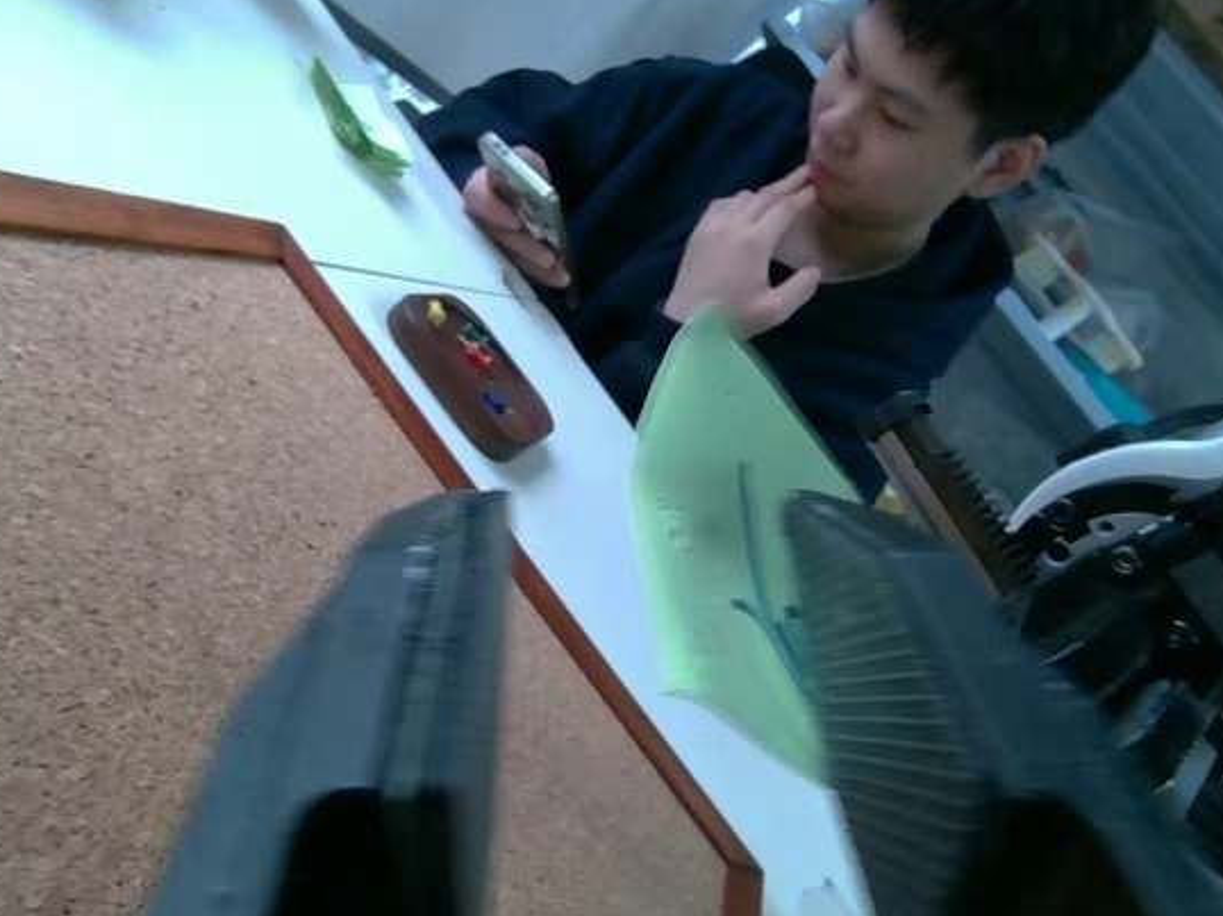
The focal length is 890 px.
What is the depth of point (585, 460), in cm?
51.6
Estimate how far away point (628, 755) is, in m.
0.302
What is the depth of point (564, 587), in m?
0.351
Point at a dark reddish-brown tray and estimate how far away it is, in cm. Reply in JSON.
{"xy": [489, 398], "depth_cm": 38.6}
